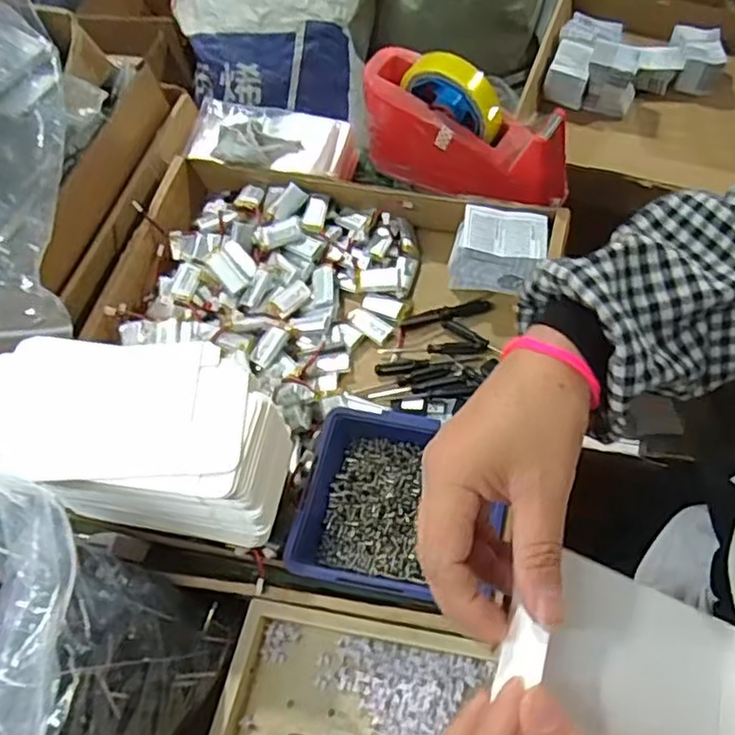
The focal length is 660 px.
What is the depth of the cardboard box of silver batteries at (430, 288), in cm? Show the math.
Edges: (79, 334), (571, 217)
Actual size: about 44.4 cm
Apparent size = sqrt((571 - 79)^2 + (334 - 217)^2) = 506 px
Depth = focal length * actual size / apparent size = 660 * 44.4 / 506 = 57.9 cm
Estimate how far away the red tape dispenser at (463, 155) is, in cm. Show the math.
Edges: (364, 98), (567, 180)
Actual size: about 20.3 cm
Apparent size = sqrt((567 - 364)^2 + (180 - 98)^2) = 219 px
Depth = focal length * actual size / apparent size = 660 * 20.3 / 219 = 61.2 cm
